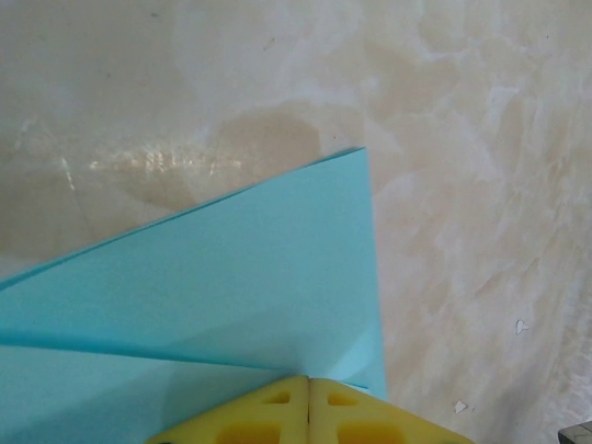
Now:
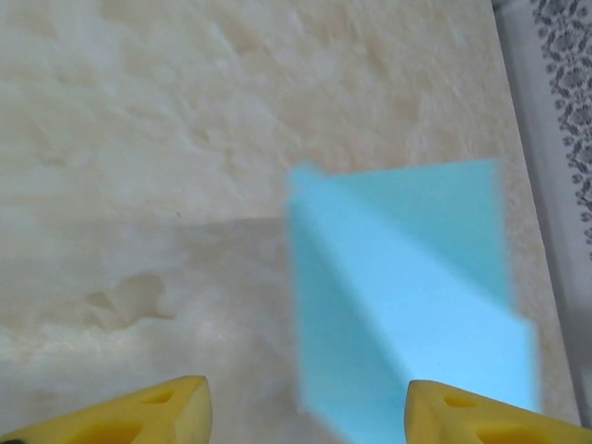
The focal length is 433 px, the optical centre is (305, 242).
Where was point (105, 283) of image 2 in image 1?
[178, 128]
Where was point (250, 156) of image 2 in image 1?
out of view
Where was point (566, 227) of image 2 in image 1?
out of view
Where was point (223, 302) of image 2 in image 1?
[412, 212]
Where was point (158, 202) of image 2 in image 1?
out of view
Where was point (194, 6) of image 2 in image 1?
out of view
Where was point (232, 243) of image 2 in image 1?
[452, 78]
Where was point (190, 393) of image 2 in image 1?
on the gripper
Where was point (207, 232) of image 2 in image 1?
[421, 35]
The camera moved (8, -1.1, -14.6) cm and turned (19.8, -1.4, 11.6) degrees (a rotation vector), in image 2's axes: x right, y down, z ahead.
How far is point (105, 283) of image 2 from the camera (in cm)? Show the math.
Same point in image 1: (178, 128)
Lens distortion: small
Without the rotation = (178, 128) rotated by (-19.8, 1.4, -11.6) degrees = (187, 305)
Disparity in x = 187 − 105 = 82 px
Pixels from centre = 187 − 305 = -118 px
Depth = (focal length × move right − pixels from centre × move ahead) ÷ disparity = (433 × 8 − (-118) × (-14.6)) ÷ 82 = (3464 − 1722.8) ÷ 82 = 1741.2 ÷ 82 = 21.2 cm
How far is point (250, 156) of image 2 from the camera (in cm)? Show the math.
Same point in image 1: out of view, so can't triangulate
Depth by eye ≈ 28.8 cm
